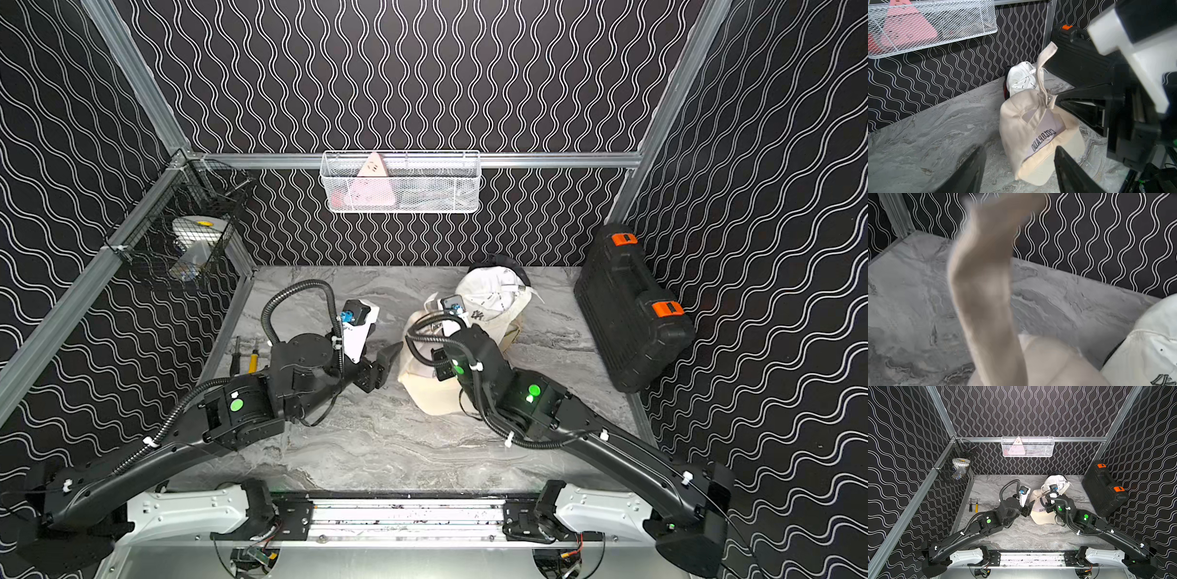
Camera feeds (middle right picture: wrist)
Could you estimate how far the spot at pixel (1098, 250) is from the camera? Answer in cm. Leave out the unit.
62
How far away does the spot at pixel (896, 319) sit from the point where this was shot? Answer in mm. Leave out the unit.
584
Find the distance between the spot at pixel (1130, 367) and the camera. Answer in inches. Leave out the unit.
13
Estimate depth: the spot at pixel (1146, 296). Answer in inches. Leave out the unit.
23
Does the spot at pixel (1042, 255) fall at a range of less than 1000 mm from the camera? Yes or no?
yes
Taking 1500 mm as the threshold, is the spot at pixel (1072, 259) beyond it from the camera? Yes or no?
no
